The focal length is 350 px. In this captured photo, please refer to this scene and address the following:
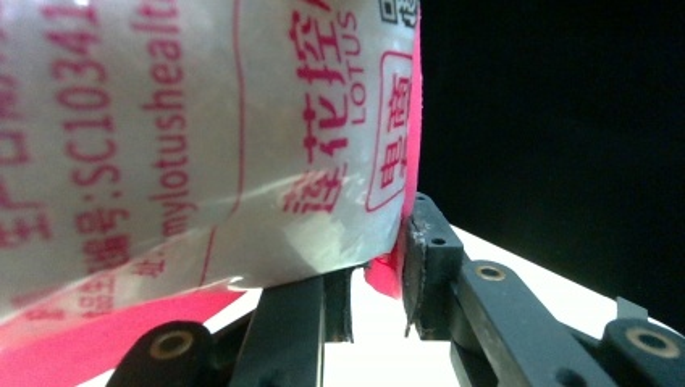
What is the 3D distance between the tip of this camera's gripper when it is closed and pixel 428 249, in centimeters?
4.0

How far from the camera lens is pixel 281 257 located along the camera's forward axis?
6.7 centimetres

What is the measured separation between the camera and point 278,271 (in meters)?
0.07

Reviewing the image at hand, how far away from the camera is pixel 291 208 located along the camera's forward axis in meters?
0.06

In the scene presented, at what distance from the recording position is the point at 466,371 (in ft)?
0.22

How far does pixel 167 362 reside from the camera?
0.05 m

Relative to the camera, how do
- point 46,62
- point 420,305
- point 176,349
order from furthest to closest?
1. point 420,305
2. point 176,349
3. point 46,62

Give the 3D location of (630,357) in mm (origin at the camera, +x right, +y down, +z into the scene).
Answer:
(43, 25, 53)

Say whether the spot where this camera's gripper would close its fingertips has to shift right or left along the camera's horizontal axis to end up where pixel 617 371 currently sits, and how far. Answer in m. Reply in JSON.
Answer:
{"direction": "right", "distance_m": 0.033}

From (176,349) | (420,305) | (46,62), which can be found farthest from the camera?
(420,305)

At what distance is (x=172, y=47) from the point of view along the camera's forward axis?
41mm

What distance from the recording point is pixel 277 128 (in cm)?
5.2

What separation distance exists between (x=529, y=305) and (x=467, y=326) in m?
0.01

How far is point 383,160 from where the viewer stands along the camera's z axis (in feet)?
0.22

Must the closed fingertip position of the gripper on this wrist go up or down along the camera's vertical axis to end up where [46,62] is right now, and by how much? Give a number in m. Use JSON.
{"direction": "up", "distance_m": 0.021}

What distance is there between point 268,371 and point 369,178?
3.7 centimetres

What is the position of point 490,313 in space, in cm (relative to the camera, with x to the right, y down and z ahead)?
(2.5, 2.1, 6.0)

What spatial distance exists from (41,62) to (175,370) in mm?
44

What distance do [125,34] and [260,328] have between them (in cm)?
4.6

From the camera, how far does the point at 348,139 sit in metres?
0.06

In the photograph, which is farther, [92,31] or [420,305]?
[420,305]

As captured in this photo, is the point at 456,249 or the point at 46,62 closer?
the point at 46,62

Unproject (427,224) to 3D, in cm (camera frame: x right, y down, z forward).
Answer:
(2.0, 0.8, 8.5)

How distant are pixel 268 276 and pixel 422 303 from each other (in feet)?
0.12

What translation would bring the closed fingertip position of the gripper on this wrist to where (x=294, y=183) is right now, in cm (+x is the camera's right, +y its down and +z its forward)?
(-1.8, -0.9, -5.4)

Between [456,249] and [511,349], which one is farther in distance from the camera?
[456,249]
